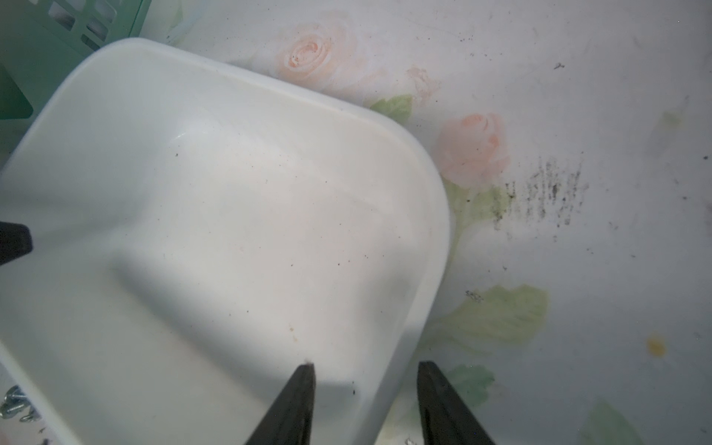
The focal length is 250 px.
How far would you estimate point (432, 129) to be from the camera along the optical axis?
6.65 inches

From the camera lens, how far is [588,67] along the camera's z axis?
15.7cm

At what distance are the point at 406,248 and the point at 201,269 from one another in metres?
0.144

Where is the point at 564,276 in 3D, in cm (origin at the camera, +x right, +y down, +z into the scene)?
(11.1, 2.4, 13.4)

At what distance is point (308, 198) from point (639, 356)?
0.634 ft

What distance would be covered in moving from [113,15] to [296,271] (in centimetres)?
29.9

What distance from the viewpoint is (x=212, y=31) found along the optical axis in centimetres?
24.1

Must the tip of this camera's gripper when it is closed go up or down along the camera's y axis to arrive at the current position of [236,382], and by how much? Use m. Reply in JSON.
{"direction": "down", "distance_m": 0.039}

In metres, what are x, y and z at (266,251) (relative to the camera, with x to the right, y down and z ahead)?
(-0.062, 0.015, 0.172)

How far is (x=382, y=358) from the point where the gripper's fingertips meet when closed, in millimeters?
53

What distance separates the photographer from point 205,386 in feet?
0.516

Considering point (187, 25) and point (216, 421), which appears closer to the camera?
point (216, 421)

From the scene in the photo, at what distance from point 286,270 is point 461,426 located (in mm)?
128

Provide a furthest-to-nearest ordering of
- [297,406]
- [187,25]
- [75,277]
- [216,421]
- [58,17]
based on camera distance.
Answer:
1. [187,25]
2. [58,17]
3. [75,277]
4. [216,421]
5. [297,406]

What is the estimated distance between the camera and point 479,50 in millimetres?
175

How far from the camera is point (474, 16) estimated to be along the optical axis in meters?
0.182

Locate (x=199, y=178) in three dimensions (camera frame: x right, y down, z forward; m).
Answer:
(-0.123, -0.037, 0.195)

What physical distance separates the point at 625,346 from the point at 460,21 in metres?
0.213

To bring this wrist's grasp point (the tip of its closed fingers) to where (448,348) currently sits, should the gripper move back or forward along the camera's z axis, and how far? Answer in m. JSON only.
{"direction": "forward", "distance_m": 0.042}

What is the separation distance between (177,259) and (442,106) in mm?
215

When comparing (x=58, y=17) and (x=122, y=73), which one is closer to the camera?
(x=122, y=73)

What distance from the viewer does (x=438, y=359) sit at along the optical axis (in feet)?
0.450

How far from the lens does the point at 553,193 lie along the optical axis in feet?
0.474

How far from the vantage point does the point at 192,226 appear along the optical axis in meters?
0.187

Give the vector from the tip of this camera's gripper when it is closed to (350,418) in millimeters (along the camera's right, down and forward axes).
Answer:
(-5, 48, 44)

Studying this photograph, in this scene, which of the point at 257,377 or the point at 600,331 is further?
the point at 257,377

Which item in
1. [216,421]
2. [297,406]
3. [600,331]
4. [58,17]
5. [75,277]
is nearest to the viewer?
[297,406]
